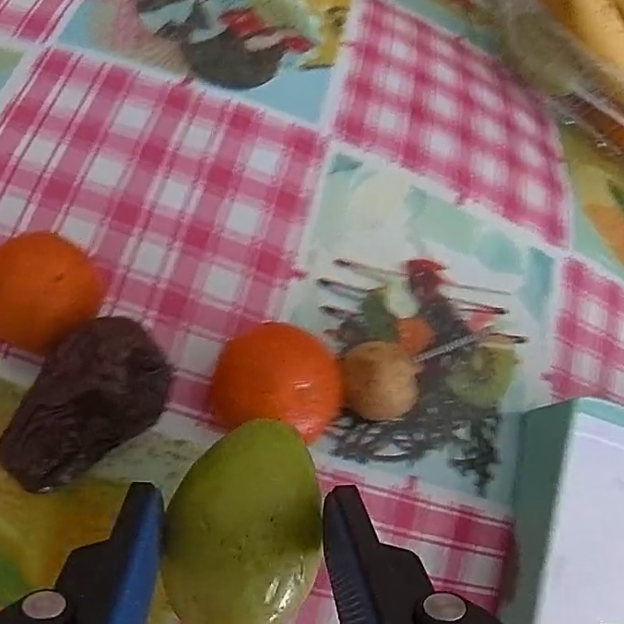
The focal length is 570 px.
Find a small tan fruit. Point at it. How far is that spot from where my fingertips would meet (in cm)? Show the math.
Where the fingertips would meet: pixel (234, 496), depth ≈ 13.1 cm
Small tan fruit: pixel (380, 381), depth ≈ 17.4 cm
Ahead = object depth - fingertip depth = 17.4 - 13.1 = 4.3 cm
Right of the fingertips ≈ 4.6 cm
Down from the fingertips ≈ -2.5 cm
Straight-line distance = sqrt(ahead^2 + right^2 + down^2) = sqrt(4.3^2 + 4.6^2 + (-2.5)^2) = 6.8 cm
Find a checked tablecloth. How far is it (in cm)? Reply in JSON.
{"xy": [135, 144], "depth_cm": 19.7}
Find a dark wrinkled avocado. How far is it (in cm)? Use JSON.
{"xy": [89, 411], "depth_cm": 14.0}
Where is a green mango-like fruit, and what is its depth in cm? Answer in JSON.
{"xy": [241, 540], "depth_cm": 11.6}
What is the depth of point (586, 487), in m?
0.204
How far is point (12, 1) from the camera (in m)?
0.200
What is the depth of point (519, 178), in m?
0.235
